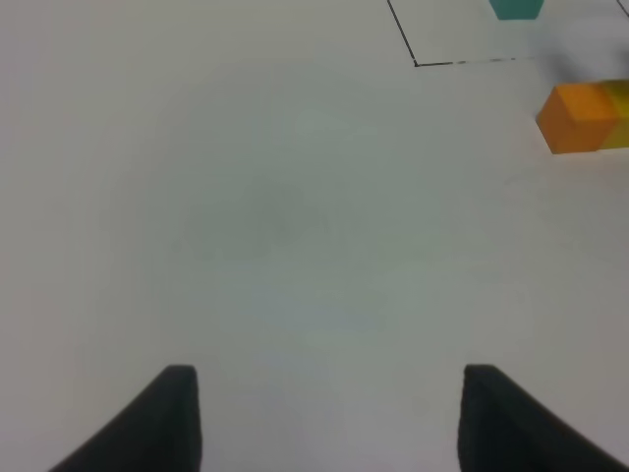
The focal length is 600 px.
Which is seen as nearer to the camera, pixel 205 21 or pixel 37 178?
pixel 37 178

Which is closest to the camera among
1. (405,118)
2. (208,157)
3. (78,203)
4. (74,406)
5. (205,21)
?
(74,406)

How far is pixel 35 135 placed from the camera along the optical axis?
0.461 meters

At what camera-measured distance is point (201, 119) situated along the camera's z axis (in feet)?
1.576

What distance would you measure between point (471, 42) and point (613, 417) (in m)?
0.345

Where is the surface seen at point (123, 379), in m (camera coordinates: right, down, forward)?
(-0.112, 0.086, 0.356)

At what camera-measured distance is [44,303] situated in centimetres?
38.1

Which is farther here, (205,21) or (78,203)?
(205,21)

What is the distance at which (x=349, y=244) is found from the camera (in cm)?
42.0

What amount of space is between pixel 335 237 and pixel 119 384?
170 mm

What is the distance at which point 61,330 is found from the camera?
1.217ft

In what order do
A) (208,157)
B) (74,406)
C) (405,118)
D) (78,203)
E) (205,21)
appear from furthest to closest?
(205,21)
(405,118)
(208,157)
(78,203)
(74,406)

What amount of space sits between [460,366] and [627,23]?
411mm

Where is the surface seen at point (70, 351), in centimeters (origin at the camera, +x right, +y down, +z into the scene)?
(-14.7, 7.2, 36.4)

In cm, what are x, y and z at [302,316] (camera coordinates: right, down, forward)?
(-0.7, 5.4, 38.6)

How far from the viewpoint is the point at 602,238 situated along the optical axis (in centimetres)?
43.4

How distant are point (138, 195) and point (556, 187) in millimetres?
313

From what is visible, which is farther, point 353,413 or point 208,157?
point 208,157

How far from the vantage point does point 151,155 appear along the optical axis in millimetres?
456

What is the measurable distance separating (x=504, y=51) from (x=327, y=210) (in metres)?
0.248

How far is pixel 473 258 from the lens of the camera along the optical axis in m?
0.419

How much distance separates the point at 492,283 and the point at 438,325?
0.172 feet

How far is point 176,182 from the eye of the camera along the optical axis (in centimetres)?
44.3
